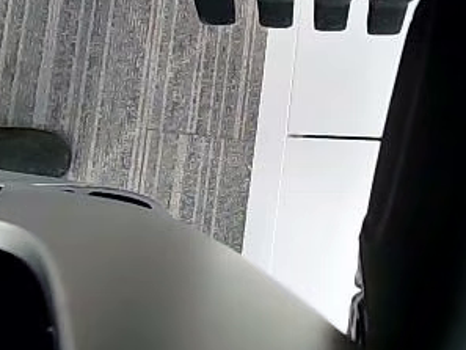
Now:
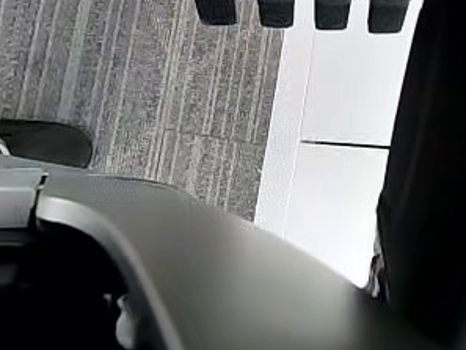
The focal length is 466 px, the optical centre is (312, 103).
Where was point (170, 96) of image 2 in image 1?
[151, 95]
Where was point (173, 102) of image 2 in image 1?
[154, 101]
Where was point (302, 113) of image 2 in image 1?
[288, 107]
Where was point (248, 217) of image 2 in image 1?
[237, 218]
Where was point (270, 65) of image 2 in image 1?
[255, 57]
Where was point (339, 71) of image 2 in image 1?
[324, 61]
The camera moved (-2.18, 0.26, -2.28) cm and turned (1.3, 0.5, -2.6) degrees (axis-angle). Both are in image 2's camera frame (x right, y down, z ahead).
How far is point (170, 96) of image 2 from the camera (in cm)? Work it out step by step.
In image 1: (151, 95)
Lens distortion: small
Corrected for the turn = (151, 95) rotated by (-1.3, -0.5, 2.6) degrees = (147, 98)
Parallax in x = 147 - 170 = -23 px
Pixels from centre = 147 - 312 = -165 px
Depth = (focal length * move right - pixels from centre * move ahead) / parallax = (466 * (-2.18) - (-165) * (-2.28)) / (-23) = (-1015.88 - 376.2) / (-23) = -1392.08 / (-23) = 60.5 cm
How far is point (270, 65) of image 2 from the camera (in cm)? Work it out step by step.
In image 1: (255, 57)
Lens distortion: small
Corrected for the turn = (255, 57) rotated by (-1.3, -0.5, 2.6) degrees = (253, 65)
Parallax in x = 253 - 270 = -17 px
Pixels from centre = 253 - 312 = -59 px
Depth = (focal length * move right - pixels from centre * move ahead) / parallax = (466 * (-2.18) - (-59) * (-2.28)) / (-17) = (-1015.88 - 134.52) / (-17) = -1150.4 / (-17) = 67.7 cm
